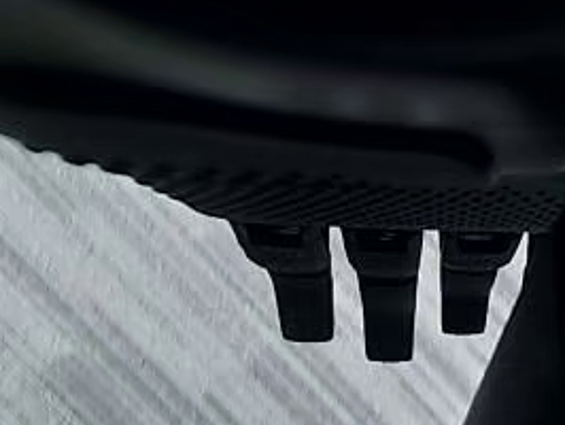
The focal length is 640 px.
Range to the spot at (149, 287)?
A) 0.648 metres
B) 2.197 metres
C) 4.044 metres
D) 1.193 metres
A

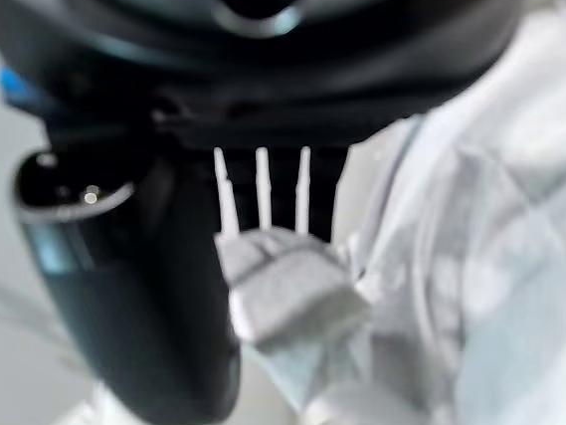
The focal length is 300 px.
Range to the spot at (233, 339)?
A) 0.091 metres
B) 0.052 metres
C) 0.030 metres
A

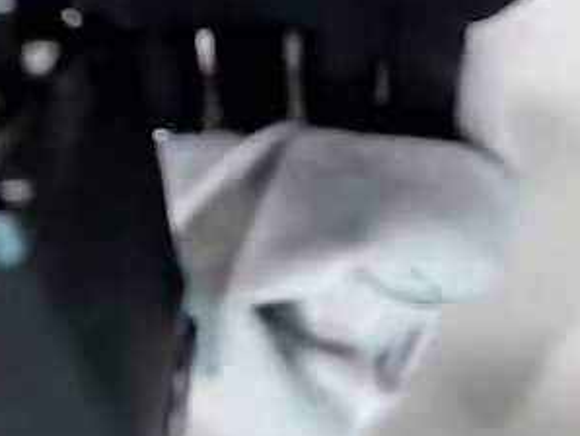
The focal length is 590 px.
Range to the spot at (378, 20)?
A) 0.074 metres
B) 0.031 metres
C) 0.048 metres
A

